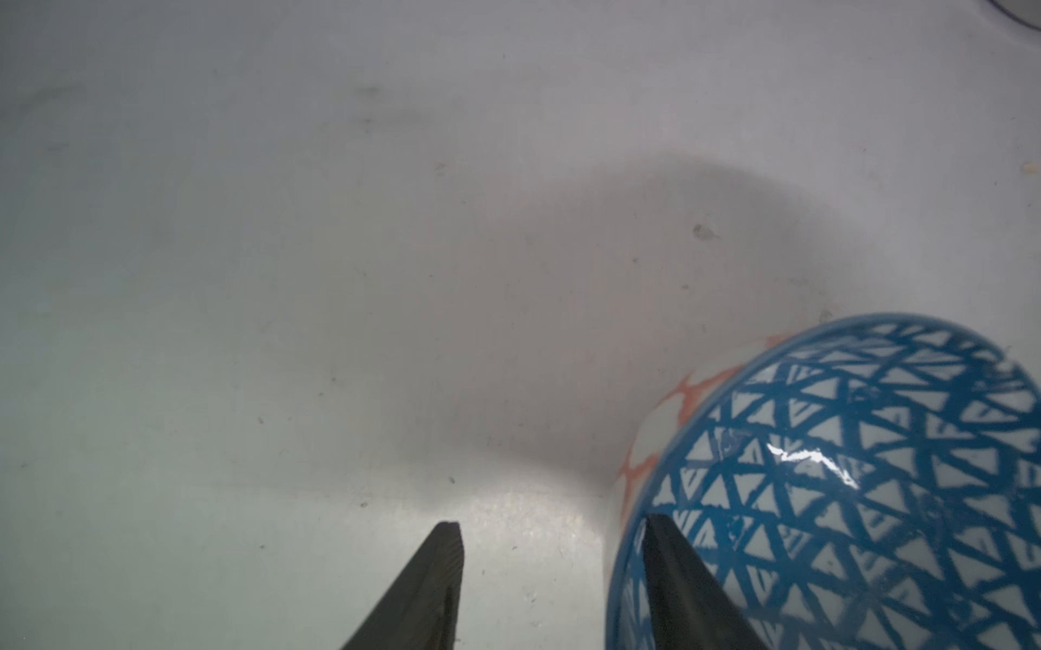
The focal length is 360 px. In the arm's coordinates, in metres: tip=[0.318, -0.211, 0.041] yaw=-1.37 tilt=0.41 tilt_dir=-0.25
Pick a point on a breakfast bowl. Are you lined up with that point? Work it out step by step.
Breakfast bowl: pixel (844, 461)
Spot straight below the gripper: (519, 478)
Offset right in the image ≈ 0.108 m
Offset up in the image ≈ 0.005 m
Image right, in the arm's axes = (cos(yaw), sin(yaw)) = (cos(-1.37), sin(-1.37)) = (0.199, -0.980)
Image up, in the arm's axes = (-sin(yaw), cos(yaw)) = (0.980, 0.199)
Move = offset right × image right + offset up × image up = 0.108 × (0.199, -0.980) + 0.005 × (0.980, 0.199) = (0.026, -0.105) m
New position = tip + move = (0.318, -0.211) + (0.026, -0.105) = (0.344, -0.316) m
Length of the move = √(0.026² + (-0.105)²) = 0.108 m
Lined up (within 0.02 m)? 0.108 ≥ 0.02, so no
